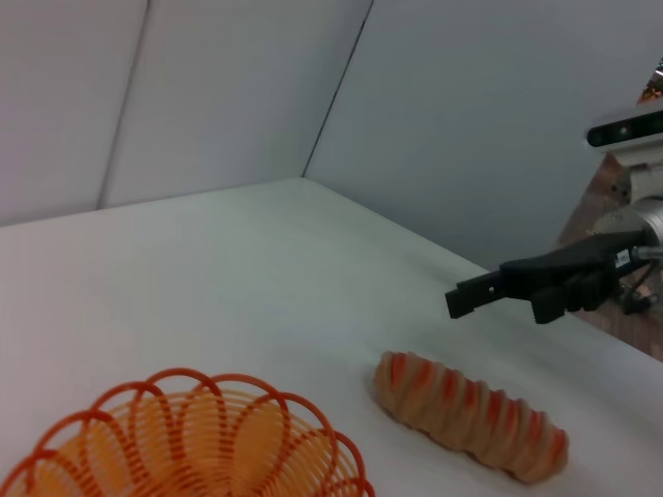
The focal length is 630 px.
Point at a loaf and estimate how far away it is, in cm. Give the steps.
Position in the image: (468, 414)
Edge pixels: (374, 375), (567, 461)
Span in the image = sqrt((567 - 374)**2 + (461 - 375)**2) = 211 px
Actual span ~ 13.5 cm
Distance = focal length * actual span / span in the image = 630 * 13.5 / 211 = 40.3 cm
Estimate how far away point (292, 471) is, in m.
0.312
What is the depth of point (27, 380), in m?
0.336
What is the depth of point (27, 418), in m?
0.313
